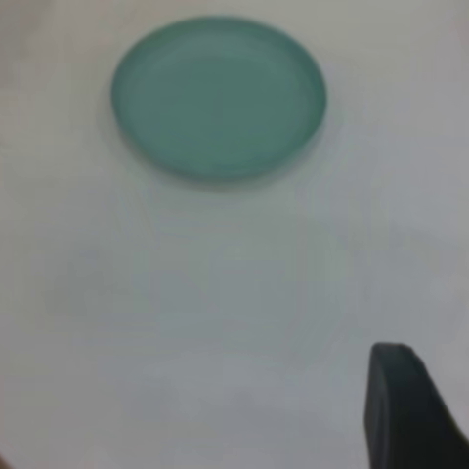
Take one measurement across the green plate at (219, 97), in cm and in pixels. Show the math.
Actual size ≈ 20.3 cm
Edges: (112, 97), (325, 97)
Size in pixels = 325 - 112 = 213 px
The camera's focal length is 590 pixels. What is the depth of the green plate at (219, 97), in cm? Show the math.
Depth = focal length × actual size / size in pixels = 590 × 20.3 / 213 = 56.2 cm
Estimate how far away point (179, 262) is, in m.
0.49
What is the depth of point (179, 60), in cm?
59.9
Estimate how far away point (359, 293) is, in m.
0.48
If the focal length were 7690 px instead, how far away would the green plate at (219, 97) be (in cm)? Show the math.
Depth = focal length × actual size / size in pixels = 7690 × 20.3 / 213 = 732.9 cm
